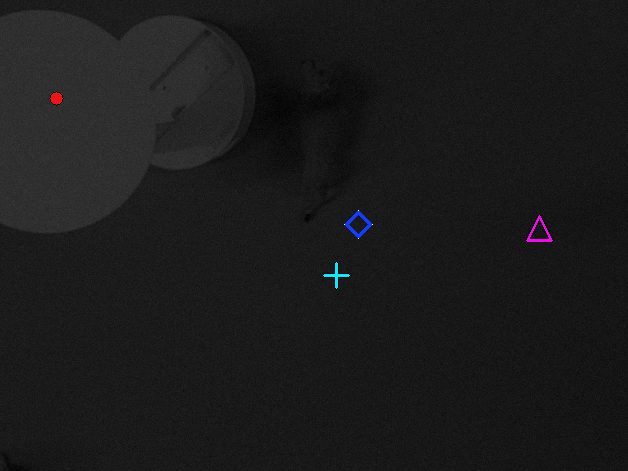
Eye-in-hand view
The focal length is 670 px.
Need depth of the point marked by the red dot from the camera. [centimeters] 35
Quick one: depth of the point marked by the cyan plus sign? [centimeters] 58
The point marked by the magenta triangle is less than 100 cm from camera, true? yes
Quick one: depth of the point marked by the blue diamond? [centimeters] 57
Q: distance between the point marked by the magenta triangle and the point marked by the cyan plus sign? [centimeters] 17
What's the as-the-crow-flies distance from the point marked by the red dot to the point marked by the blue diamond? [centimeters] 28
